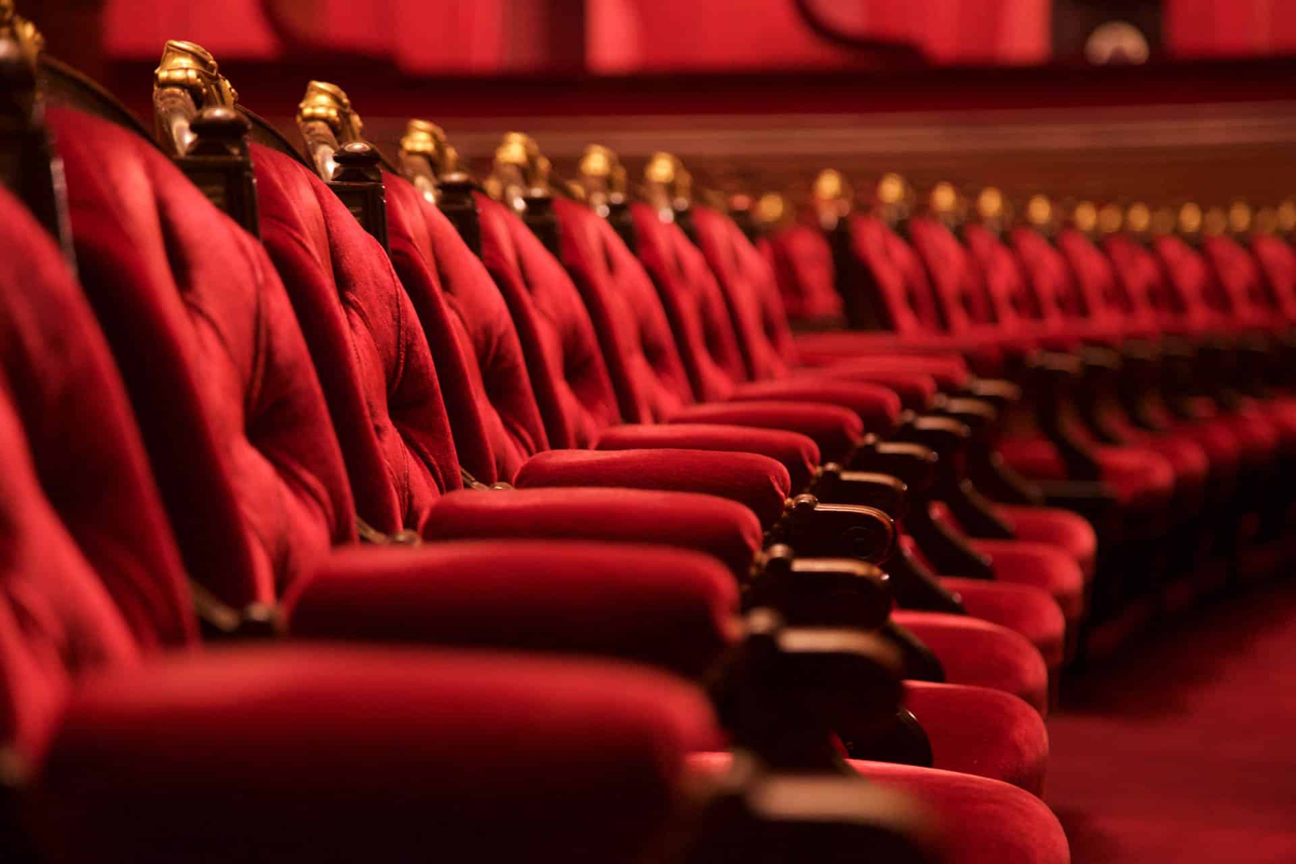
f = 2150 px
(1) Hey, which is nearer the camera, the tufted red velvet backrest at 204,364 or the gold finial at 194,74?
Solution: the tufted red velvet backrest
